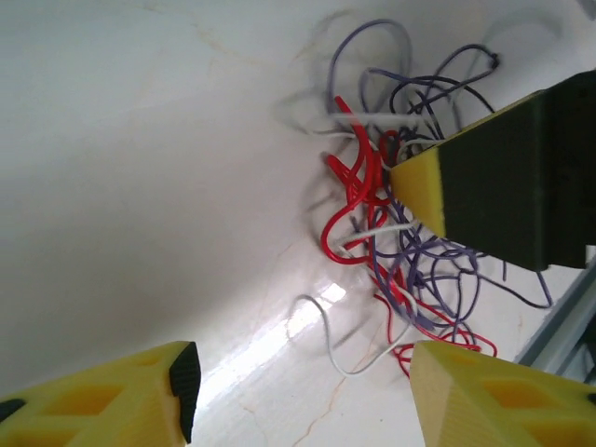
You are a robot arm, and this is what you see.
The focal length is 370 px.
Range to point [170, 45] in mm? Return JSON.
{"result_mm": 138}
Farther one, point [151, 243] or point [431, 386]? Return JSON.
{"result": "point [151, 243]"}
Judging from the image, how far is point [546, 101] from point [151, 243] in mm? Return JSON.
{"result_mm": 138}
Report the depth value at point [570, 221]. In mm, please. Return JSON.
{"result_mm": 116}
